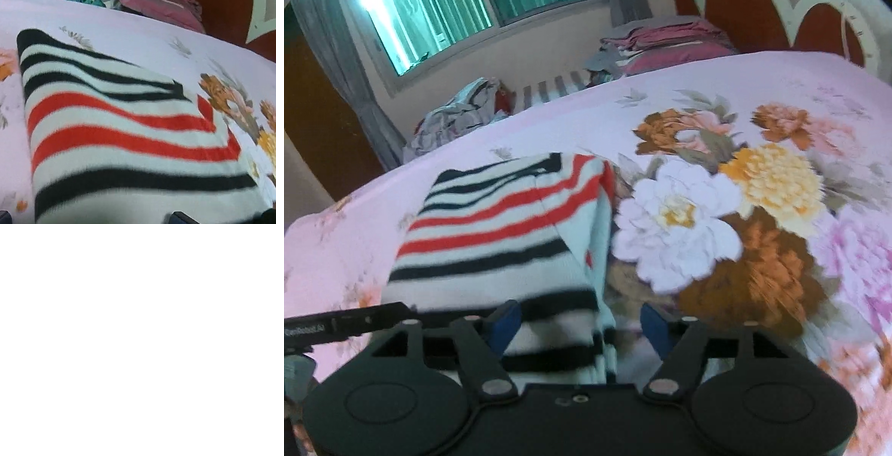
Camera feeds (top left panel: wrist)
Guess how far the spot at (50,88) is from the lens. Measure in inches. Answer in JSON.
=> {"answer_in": 8.0}
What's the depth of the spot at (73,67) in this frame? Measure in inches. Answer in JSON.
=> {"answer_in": 9.6}
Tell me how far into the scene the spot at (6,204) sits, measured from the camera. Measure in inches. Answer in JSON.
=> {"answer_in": 6.2}
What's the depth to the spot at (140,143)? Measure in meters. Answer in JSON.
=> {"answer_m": 0.198}
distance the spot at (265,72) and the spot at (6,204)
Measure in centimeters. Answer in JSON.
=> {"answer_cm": 74.0}
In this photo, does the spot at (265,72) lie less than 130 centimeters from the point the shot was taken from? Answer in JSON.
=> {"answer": true}
